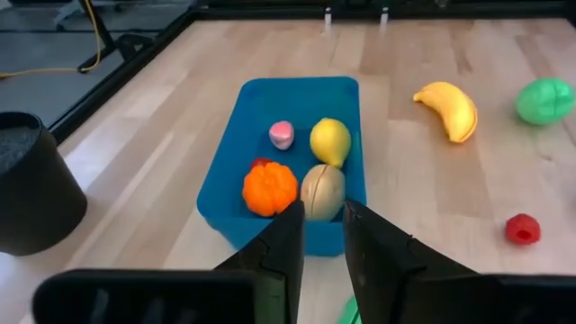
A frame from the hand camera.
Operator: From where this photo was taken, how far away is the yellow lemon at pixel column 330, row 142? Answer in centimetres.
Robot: 29.1 cm or so.
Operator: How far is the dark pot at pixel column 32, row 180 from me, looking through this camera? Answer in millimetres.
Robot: Looks like 241 mm.
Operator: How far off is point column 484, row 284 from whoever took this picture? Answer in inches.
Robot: Somewhere near 1.4 in.
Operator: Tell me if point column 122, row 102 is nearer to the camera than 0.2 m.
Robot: No
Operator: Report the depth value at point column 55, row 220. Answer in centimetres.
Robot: Roughly 27.4 cm.
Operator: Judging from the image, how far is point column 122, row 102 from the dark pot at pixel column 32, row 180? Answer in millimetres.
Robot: ~246 mm
